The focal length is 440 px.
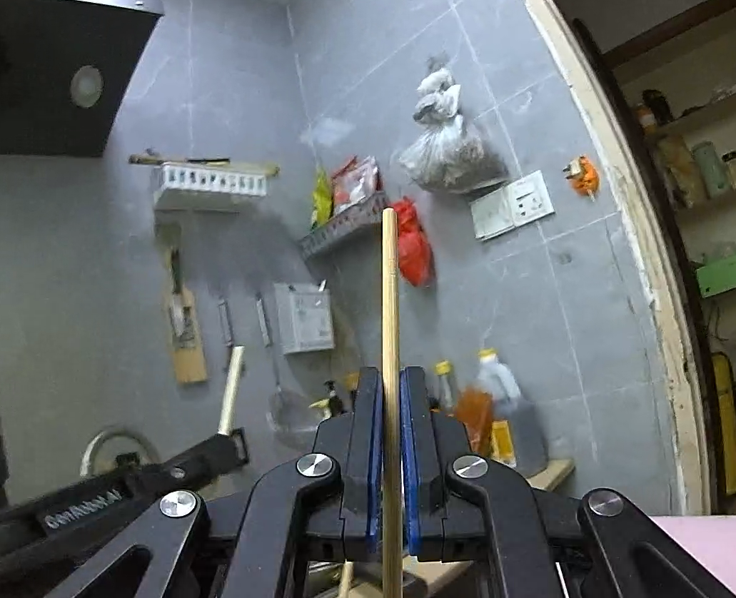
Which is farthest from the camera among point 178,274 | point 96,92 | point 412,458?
point 178,274

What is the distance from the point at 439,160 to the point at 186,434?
752 mm

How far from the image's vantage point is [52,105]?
0.606 meters

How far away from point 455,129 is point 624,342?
20.18 inches

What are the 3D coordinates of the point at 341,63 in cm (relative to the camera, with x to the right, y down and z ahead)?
(-8.2, -68.2, 114.4)

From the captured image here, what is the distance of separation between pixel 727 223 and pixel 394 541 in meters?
2.075

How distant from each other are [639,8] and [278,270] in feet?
6.445

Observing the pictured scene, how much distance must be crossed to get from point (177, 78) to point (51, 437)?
934 mm

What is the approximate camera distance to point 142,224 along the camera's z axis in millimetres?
871

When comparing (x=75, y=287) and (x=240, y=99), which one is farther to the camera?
(x=240, y=99)

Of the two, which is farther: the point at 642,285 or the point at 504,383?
the point at 504,383

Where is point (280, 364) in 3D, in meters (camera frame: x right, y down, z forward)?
(-0.207, 0.155, 1.015)

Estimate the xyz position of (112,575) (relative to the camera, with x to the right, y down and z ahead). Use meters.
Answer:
(-0.042, 0.046, 0.052)

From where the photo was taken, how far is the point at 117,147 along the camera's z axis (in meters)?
0.859

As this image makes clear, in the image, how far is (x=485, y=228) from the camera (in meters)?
0.853

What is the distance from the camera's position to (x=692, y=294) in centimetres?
130.6

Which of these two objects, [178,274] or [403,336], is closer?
[178,274]

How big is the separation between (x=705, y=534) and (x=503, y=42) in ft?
3.030

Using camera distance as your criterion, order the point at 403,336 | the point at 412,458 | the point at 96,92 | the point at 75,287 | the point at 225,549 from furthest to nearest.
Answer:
the point at 403,336, the point at 75,287, the point at 96,92, the point at 412,458, the point at 225,549

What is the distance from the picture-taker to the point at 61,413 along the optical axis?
67.0cm

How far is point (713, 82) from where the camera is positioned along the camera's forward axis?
1.341m

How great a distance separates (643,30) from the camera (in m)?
1.437

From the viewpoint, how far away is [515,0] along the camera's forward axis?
2.433ft
